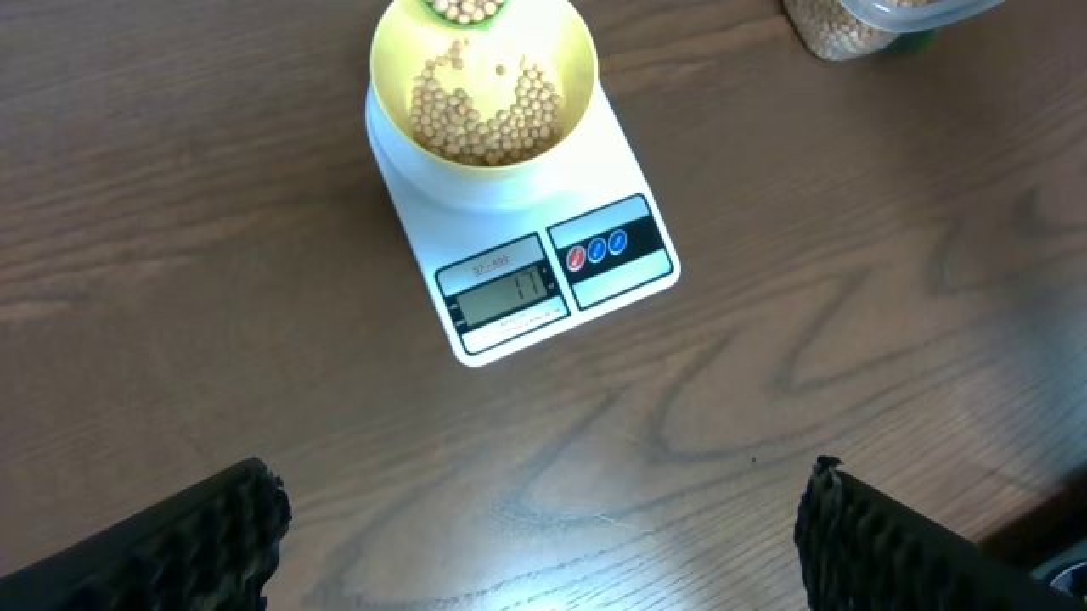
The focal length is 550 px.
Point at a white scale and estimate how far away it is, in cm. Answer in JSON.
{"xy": [534, 265], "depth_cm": 33.6}
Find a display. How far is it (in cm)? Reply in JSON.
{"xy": [493, 299], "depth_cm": 33.0}
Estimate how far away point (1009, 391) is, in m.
0.376
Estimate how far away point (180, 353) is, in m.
0.323
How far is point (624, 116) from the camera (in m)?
0.384
